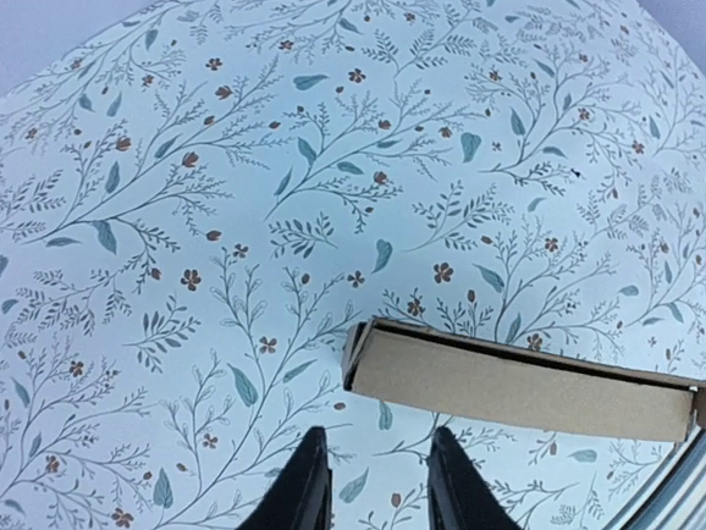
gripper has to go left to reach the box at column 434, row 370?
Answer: No
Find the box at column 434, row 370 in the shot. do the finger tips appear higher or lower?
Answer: Lower
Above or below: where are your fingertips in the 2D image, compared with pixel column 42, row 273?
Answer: Below
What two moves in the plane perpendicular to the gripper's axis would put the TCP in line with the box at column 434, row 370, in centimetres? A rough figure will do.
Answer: 2 centimetres right / 4 centimetres down
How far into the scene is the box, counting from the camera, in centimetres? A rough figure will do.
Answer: About 17 centimetres
